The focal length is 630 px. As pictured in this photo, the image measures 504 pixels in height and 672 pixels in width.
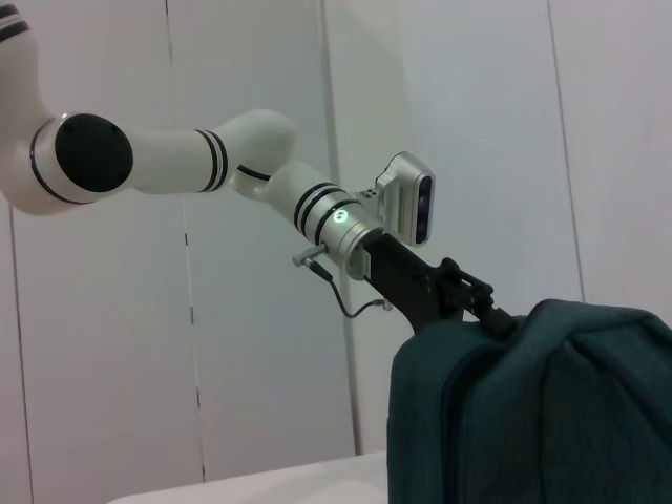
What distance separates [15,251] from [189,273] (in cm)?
32.9

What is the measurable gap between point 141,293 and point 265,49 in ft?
1.920

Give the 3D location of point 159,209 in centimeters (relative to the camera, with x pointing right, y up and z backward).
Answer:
(-38.0, 9.6, -132.0)

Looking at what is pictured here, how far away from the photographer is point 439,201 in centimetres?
100.1

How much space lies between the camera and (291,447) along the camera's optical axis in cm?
139.3

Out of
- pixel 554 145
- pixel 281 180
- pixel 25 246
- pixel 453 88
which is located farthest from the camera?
pixel 25 246

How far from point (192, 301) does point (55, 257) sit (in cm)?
27.8

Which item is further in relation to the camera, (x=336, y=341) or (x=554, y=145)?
(x=336, y=341)

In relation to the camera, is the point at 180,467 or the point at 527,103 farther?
the point at 180,467

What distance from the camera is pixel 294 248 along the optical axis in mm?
1393

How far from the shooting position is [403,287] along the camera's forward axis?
0.535m

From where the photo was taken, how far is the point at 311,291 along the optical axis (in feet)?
4.596

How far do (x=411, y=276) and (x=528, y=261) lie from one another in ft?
1.119

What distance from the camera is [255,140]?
23.63 inches

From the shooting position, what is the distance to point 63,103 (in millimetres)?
1270

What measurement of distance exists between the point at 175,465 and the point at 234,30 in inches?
36.49

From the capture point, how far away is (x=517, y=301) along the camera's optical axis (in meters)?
0.846

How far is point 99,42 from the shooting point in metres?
1.292

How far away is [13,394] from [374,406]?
0.713 m

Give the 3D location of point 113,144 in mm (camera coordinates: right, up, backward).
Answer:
(-170, 83, -474)

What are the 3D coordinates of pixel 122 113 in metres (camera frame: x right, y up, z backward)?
(-0.448, 0.289, -1.302)

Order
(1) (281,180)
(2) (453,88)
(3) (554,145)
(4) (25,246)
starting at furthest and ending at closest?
(4) (25,246) → (2) (453,88) → (3) (554,145) → (1) (281,180)

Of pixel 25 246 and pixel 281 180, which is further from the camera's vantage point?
pixel 25 246
